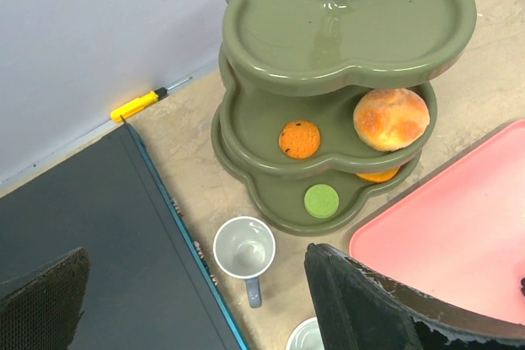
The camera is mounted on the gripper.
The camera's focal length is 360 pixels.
Input: Suppose someone rolled the browned bun near (390, 119) directly at the grey mug near (244, 249). Would it head toward the right or left of the photo?
[1] right [2] left
Output: 2
Input: To tow the black box near (70, 196) toward the nearer side edge of the picture, do you pull it left?
[1] no [2] yes
Output: 2
Input: If one arm comes in from the left edge of the photo and another from the right, which arm is farther from the black box near (70, 196), left or right?
[1] right [2] left
Output: 1
Input: If the wrist camera were aimed at the orange round near (299, 139), which way should it pan to aim at the browned bun near (390, 119), left or right?
[1] left [2] right
Output: 2
